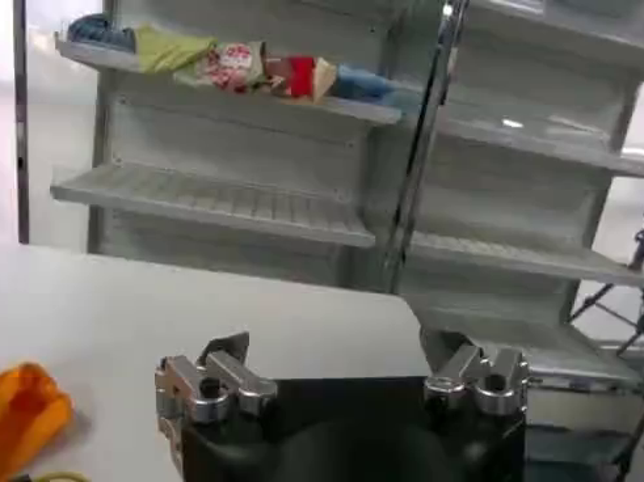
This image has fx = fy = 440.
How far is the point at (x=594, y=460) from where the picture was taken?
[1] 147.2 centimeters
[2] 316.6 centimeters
[1] 147.2 centimeters

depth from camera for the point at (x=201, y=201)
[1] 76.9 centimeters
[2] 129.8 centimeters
[2] 129.8 centimeters

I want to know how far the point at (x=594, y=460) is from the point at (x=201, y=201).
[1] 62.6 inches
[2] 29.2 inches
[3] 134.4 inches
[1] 62.6 inches

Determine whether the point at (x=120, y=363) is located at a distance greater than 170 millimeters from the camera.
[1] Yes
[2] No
[1] Yes

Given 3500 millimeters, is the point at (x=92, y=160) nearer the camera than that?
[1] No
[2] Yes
[2] Yes

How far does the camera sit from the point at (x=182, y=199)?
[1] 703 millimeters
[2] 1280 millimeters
[2] 1280 millimeters

